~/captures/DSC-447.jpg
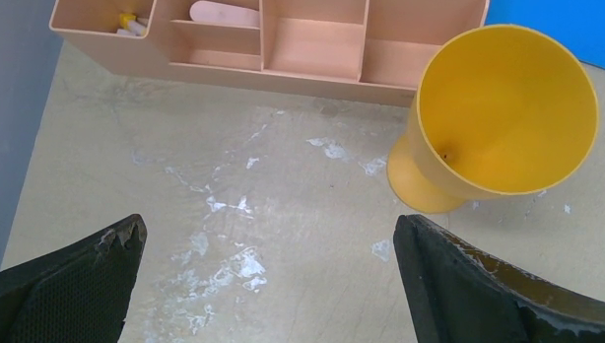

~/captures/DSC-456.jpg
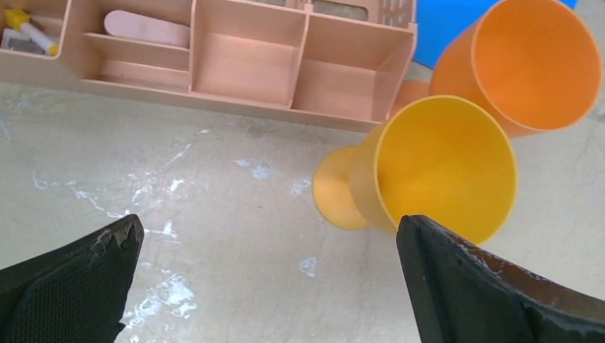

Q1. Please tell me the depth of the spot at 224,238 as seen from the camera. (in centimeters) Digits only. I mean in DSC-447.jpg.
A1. 36.8

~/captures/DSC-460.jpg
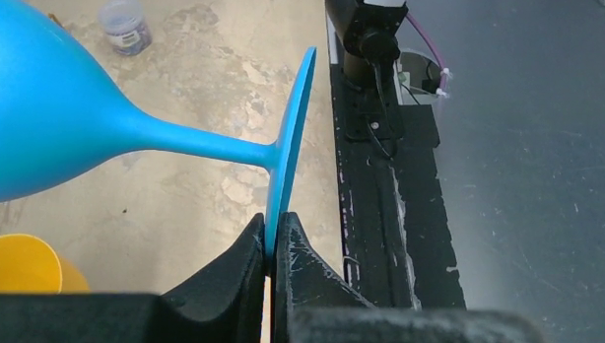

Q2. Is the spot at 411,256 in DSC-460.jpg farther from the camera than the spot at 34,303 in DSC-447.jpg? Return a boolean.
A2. True

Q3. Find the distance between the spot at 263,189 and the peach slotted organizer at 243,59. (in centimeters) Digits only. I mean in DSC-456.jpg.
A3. 11.3

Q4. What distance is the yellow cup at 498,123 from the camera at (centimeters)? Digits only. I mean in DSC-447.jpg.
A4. 26.6

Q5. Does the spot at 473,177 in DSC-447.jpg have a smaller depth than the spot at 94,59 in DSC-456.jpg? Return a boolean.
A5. True

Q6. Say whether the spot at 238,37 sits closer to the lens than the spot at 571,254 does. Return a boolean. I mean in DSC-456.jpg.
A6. True

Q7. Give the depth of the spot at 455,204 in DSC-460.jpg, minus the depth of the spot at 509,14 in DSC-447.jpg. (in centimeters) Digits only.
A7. 9.6

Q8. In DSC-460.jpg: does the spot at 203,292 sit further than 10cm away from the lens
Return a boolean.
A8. False

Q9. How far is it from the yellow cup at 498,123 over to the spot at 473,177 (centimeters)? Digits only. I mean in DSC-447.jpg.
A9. 3.9

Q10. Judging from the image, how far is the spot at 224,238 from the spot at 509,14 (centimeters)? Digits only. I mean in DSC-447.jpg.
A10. 32.1

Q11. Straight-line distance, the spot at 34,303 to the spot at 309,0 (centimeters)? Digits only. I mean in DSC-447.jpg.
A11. 30.3

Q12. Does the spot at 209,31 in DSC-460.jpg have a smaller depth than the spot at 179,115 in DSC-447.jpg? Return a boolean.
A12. False

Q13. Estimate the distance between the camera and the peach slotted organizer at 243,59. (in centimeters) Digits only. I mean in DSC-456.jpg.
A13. 35.4

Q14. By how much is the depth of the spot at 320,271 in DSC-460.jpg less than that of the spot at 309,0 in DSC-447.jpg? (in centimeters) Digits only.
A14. 23.9

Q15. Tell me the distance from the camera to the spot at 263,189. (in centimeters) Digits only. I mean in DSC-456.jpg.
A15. 37.2

